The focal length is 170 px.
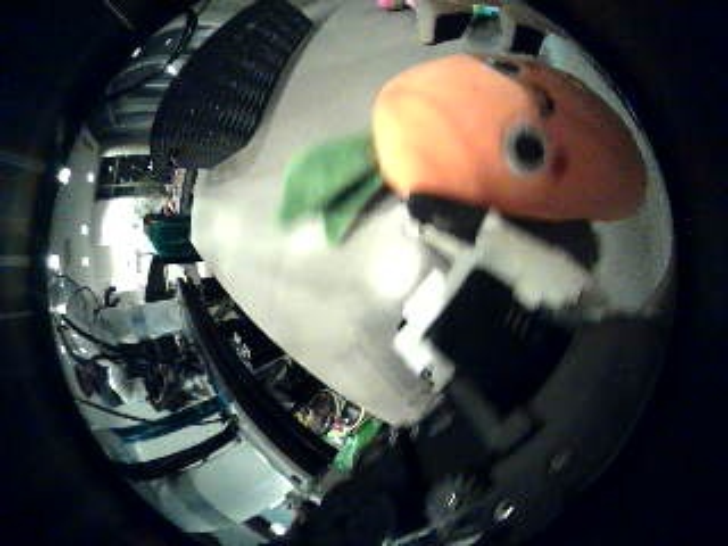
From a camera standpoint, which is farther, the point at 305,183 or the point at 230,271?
the point at 230,271

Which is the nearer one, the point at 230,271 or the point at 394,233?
the point at 394,233

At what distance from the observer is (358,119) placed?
97 mm

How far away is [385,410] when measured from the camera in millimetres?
111

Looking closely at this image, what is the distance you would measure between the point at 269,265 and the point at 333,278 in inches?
3.25

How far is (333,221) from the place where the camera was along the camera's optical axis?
10.8 cm

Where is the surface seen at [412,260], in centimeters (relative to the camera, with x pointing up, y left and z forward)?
(0.5, -2.8, 9.2)

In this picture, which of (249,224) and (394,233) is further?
(249,224)

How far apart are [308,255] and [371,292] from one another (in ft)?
0.194

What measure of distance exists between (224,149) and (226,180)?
0.214ft

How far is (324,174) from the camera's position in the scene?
0.106 metres

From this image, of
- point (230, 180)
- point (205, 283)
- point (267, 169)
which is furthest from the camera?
point (205, 283)

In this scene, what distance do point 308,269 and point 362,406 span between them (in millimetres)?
124

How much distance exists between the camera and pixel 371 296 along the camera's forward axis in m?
0.107

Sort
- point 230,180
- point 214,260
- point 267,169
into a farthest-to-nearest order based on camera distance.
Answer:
point 214,260, point 230,180, point 267,169

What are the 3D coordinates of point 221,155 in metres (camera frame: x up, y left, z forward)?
(0.182, 0.224, 0.189)

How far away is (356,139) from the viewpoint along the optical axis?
0.095 meters

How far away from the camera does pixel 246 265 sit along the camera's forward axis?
186mm

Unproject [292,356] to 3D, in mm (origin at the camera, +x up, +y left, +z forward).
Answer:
(-90, 72, 159)

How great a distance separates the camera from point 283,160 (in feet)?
0.451

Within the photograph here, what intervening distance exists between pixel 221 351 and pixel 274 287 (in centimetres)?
20.4

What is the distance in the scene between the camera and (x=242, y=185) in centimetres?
18.3

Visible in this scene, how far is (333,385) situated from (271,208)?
0.176 metres
